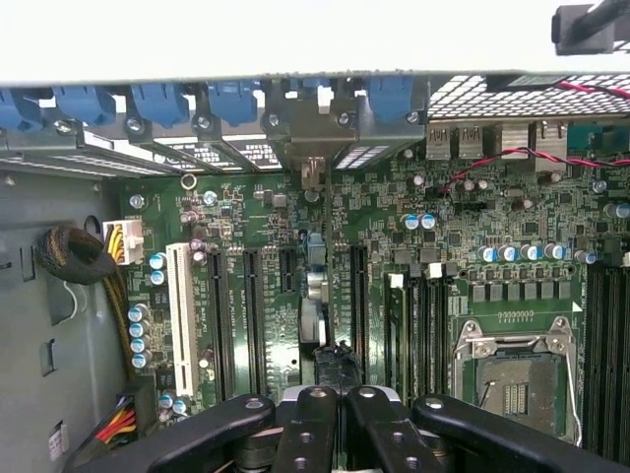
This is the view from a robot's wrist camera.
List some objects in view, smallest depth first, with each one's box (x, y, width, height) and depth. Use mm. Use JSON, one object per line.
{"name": "blue plastic clip", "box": [53, 86, 63, 40], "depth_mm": 100}
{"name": "blue plastic clip", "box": [208, 81, 51, 45], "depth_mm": 100}
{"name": "blue plastic clip", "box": [131, 84, 59, 44], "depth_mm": 100}
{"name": "blue plastic clip", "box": [367, 76, 46, 46], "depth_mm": 102}
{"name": "white power connector", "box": [102, 220, 42, 46], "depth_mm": 205}
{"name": "white PCI slot", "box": [166, 243, 33, 153], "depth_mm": 214}
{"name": "blue capacitor", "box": [149, 252, 17, 18], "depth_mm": 217}
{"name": "blue capacitor", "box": [150, 270, 15, 16], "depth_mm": 217}
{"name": "blue capacitor", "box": [420, 214, 16, 16], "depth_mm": 219}
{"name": "blue capacitor", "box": [128, 321, 21, 17], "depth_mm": 220}
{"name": "blue capacitor", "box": [130, 336, 19, 17], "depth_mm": 220}
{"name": "blue capacitor", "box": [132, 351, 21, 18], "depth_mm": 221}
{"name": "black memory slot", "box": [242, 248, 25, 147], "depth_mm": 224}
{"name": "black memory slot", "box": [279, 247, 17, 46], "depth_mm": 224}
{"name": "black memory slot", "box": [208, 250, 27, 152], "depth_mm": 226}
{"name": "green motherboard", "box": [120, 151, 510, 292], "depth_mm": 226}
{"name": "black memory slot", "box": [349, 244, 20, 139], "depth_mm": 226}
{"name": "black memory slot", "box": [583, 264, 47, 201], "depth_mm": 238}

